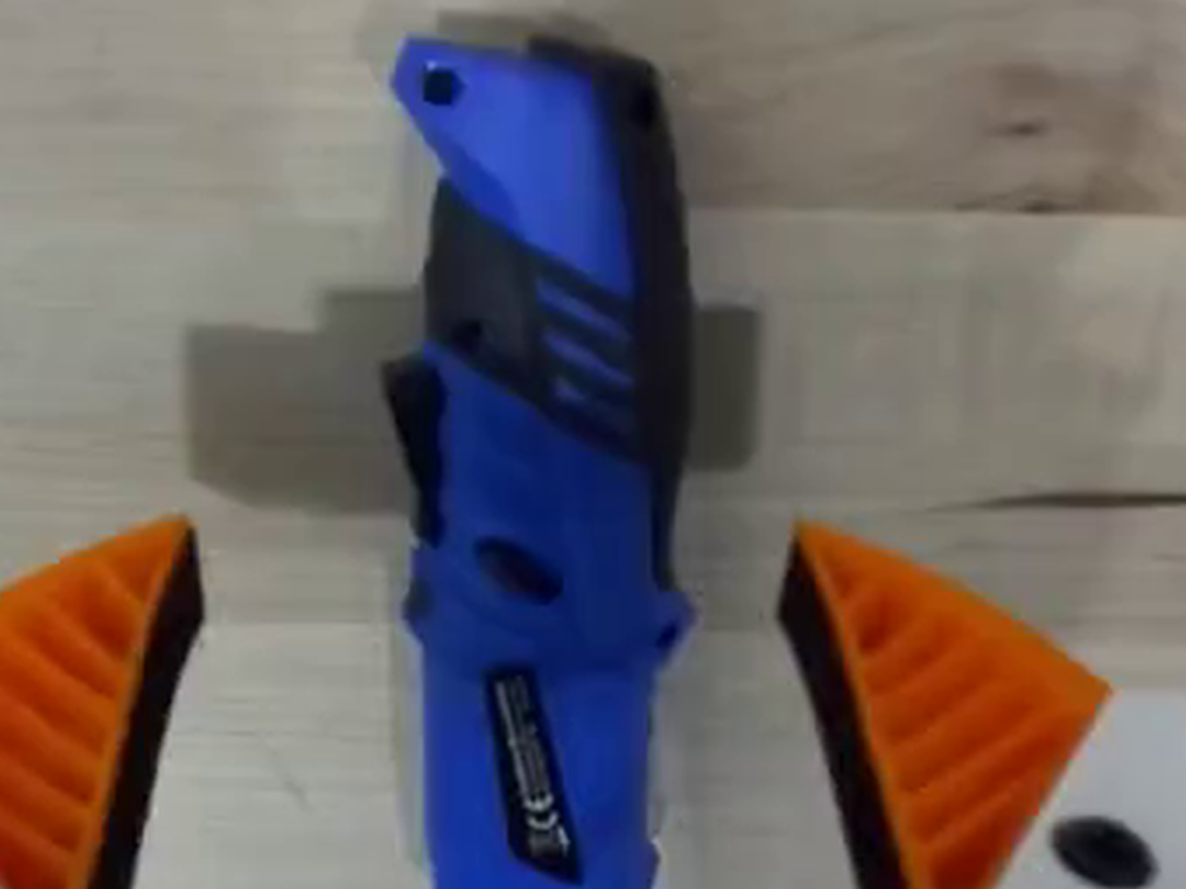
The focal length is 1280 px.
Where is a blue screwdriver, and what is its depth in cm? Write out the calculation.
Pixel: (540, 411)
Edge pixels: (414, 551), (669, 551)
Size in pixels = 669 - 414 = 255 px
Physical size ~ 4.7 cm
Distance from the camera = focal length * physical size / size in pixels = 1280 * 4.7 / 255 = 23.6 cm
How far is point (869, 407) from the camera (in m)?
0.26
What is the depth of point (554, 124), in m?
0.20
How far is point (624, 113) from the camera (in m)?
0.20
